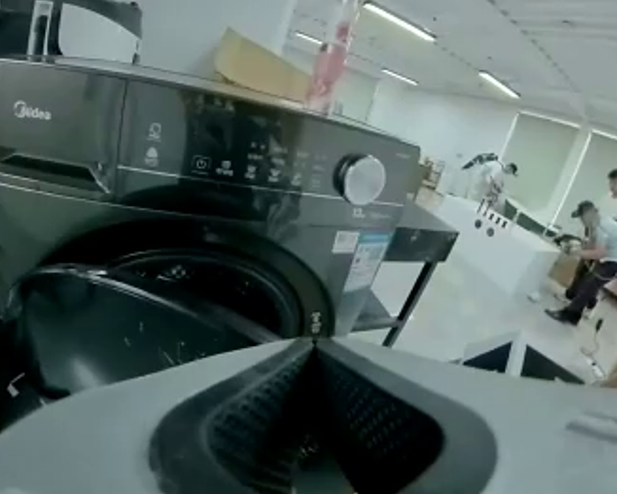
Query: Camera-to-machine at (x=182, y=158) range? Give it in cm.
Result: roughly 27.3 cm
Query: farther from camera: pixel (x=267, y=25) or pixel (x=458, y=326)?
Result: pixel (x=458, y=326)
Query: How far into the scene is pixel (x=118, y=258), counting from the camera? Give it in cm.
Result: roughly 31.6 cm
